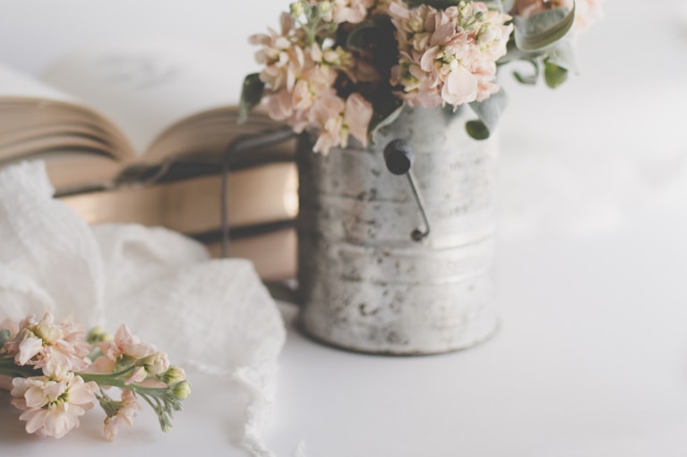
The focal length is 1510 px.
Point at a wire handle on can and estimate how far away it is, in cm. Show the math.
Position in the image: (405, 166)
Endpoints: (394, 139), (425, 237)
Span in pixels = sqrt((425 - 394)^2 + (237 - 139)^2) = 103 px
True span: about 5.5 cm
Distance from the camera = focal length * true span / span in pixels = 1510 * 5.5 / 103 = 80.6 cm
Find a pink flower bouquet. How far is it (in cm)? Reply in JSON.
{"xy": [466, 17], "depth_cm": 76.0}
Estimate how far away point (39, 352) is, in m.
0.734
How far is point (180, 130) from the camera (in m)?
0.932
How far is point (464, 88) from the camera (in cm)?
76.8
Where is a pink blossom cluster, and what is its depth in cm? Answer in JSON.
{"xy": [329, 9], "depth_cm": 79.9}
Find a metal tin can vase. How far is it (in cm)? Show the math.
Position in the image: (383, 243)
Endpoints: (376, 352), (425, 109)
Span in pixels = sqrt((425 - 376)^2 + (352 - 109)^2) = 248 px
True span: about 14.0 cm
Distance from the camera = focal length * true span / span in pixels = 1510 * 14.0 / 248 = 85.2 cm
